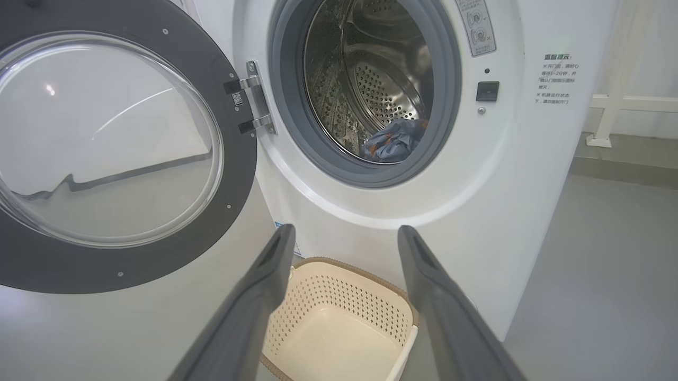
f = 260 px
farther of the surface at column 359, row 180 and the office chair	can't see any office chair
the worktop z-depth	not in view
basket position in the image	column 339, row 296
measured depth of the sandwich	not in this picture
